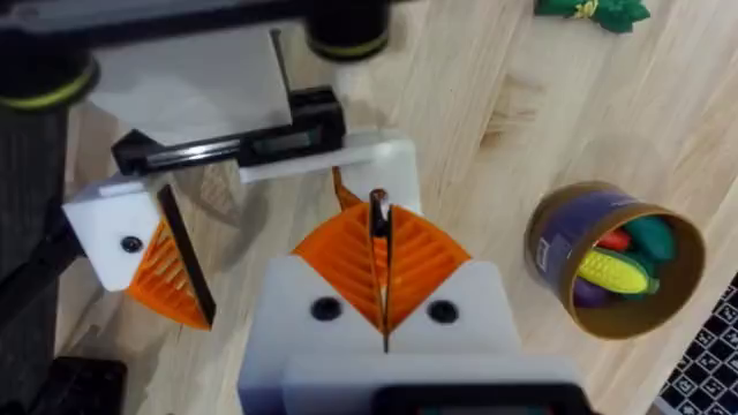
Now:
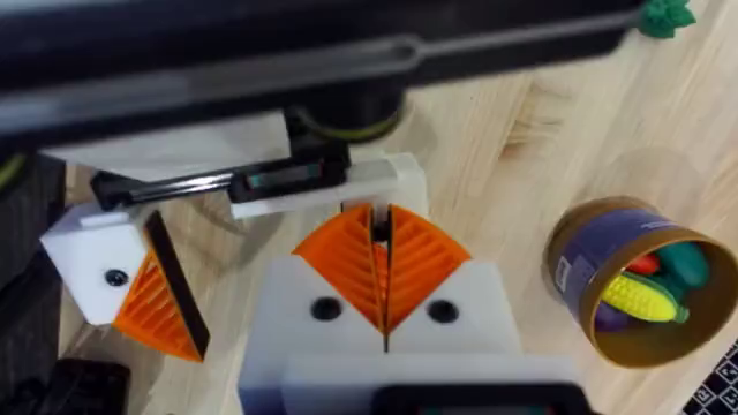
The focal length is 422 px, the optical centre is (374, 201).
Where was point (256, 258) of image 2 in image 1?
[251, 250]
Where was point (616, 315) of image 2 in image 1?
[593, 289]
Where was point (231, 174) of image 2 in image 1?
[239, 140]
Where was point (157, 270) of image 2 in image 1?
[169, 240]
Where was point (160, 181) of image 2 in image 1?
[176, 146]
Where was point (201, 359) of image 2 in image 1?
[209, 326]
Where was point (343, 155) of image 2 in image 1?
[339, 123]
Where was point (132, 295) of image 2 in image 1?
[145, 263]
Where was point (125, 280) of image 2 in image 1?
[139, 247]
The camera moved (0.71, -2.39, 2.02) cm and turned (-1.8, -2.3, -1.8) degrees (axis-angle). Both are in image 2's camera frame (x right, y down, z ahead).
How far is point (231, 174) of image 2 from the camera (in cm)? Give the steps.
Same point in image 1: (239, 140)
Lens distortion: small
Corrected for the turn = (239, 140) rotated by (1.8, 2.3, 1.8) degrees = (259, 123)
Shift in y = 123 − 174 = -51 px
Pixels from centre = 123 − 201 = -78 px
Depth = (focal length × move down − pixels from centre × move ahead) ÷ shift = (422 × (-2.39) − (-78) × 2.02) ÷ (-51) = (-1008.58 − (-157.56)) ÷ (-51) = -851.02 ÷ (-51) = 16.7 cm
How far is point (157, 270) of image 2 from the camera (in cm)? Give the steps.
Same point in image 1: (169, 240)
Lens distortion: small
Corrected for the turn = (169, 240) rotated by (1.8, 2.3, 1.8) degrees = (189, 220)
Shift in y = 220 − 270 = -50 px
Pixels from centre = 220 − 201 = 19 px
Depth = (focal length × move down − pixels from centre × move ahead) ÷ shift = (422 × (-2.39) − 19 × 2.02) ÷ (-50) = (-1008.58 − 38.38) ÷ (-50) = -1046.96 ÷ (-50) = 20.9 cm
